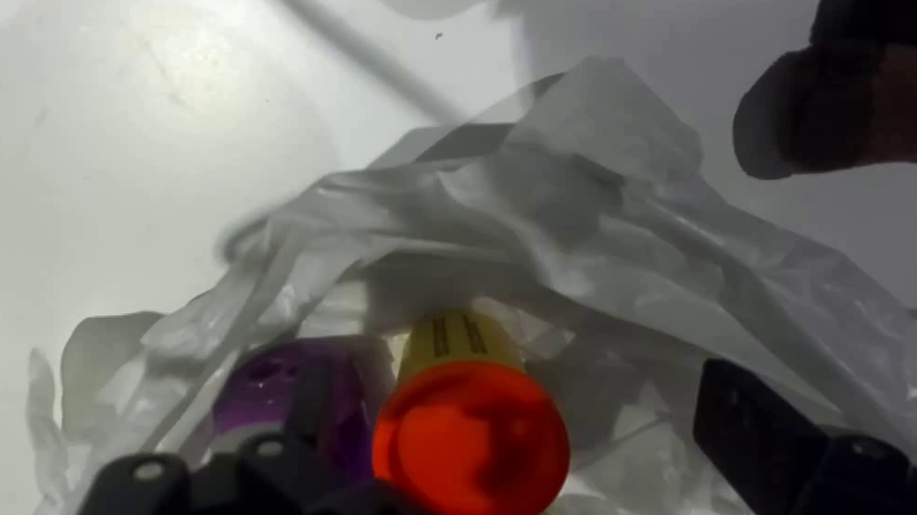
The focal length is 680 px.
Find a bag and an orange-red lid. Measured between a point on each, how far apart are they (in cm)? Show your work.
Bag: pixel (570, 234), depth ≈ 14.5 cm
Orange-red lid: pixel (471, 435), depth ≈ 17.6 cm
Offset in the image plane ≈ 5.2 cm
Depth offset = 17.6 - 14.5 = 3.1 cm
Total distance = sqrt(offset in the image plane^2 + depth offset^2) = sqrt(5.2^2 + 3.1^2) = 6.1 cm
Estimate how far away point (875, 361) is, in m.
0.136
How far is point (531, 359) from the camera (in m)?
0.218
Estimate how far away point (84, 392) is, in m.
0.231
